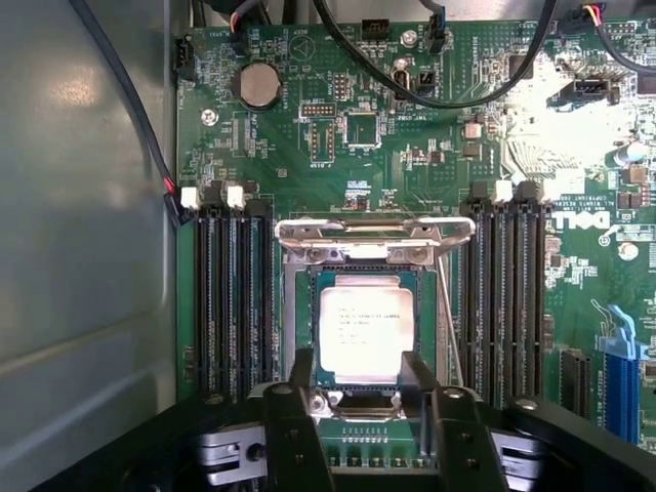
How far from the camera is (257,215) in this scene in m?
0.177

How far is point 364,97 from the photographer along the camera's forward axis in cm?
19.2

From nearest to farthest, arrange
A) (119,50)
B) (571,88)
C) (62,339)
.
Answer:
(62,339), (119,50), (571,88)

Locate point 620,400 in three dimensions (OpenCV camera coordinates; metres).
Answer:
(0.132, 0.067, 0.180)

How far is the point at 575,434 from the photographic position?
8.7cm

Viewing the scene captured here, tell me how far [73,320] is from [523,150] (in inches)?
7.73

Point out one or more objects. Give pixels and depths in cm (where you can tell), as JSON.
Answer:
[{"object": "cpu", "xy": [366, 330], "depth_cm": 18.6}, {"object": "load plate", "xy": [364, 234]}]

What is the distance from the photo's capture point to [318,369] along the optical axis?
0.188 metres

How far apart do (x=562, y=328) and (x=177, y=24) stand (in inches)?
9.27

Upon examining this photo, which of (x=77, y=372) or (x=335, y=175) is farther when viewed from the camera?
(x=335, y=175)

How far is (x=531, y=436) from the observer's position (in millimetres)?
95

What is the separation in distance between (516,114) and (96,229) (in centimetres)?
18.5

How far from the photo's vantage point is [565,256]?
0.189 metres

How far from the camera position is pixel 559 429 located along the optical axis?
90 mm

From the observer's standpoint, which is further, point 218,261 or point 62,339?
point 218,261

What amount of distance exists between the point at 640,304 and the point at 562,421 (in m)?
0.133

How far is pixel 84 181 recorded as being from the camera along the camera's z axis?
0.132 meters

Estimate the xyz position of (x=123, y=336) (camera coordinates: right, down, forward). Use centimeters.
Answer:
(-7.9, 3.3, 15.6)
